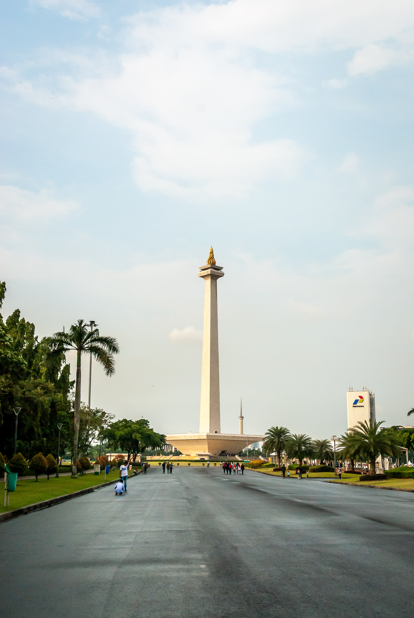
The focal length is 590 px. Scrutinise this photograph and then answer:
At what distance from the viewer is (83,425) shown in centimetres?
7131

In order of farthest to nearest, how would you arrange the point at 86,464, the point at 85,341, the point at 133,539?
the point at 86,464 > the point at 85,341 > the point at 133,539

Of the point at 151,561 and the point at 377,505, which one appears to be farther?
the point at 377,505

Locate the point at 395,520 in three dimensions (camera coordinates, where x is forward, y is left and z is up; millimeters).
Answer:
(16062, -5131, -5767)

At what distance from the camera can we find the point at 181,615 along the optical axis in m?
6.14

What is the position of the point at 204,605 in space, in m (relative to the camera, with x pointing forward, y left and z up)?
(6.52, 0.02, -3.28)

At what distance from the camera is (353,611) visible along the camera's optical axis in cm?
625

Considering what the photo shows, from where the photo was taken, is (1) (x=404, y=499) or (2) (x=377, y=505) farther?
(1) (x=404, y=499)

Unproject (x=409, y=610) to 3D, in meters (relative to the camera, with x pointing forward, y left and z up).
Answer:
(6.32, -2.17, -3.23)

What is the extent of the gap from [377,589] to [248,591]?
1.61 metres

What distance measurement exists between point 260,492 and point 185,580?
2318 centimetres

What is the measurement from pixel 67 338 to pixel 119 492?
17.4 metres

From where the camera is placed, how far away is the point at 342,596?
691 cm

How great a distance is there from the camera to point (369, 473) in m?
53.9

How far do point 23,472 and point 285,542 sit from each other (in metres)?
34.2

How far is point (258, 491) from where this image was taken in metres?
30.7

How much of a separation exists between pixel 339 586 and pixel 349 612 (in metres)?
1.23

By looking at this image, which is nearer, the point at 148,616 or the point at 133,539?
the point at 148,616

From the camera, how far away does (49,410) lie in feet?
149

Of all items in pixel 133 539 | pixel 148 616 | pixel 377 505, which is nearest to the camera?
pixel 148 616

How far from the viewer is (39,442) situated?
5247cm

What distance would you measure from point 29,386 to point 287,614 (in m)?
39.1

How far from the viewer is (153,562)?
915 centimetres
